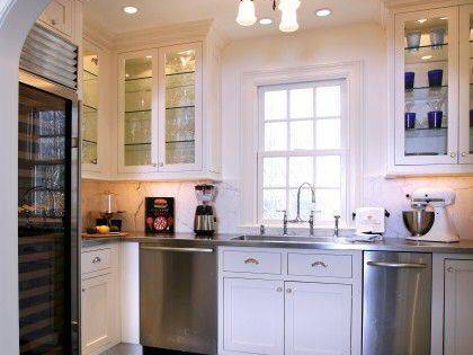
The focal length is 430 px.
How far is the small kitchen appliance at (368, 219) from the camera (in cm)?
310.0
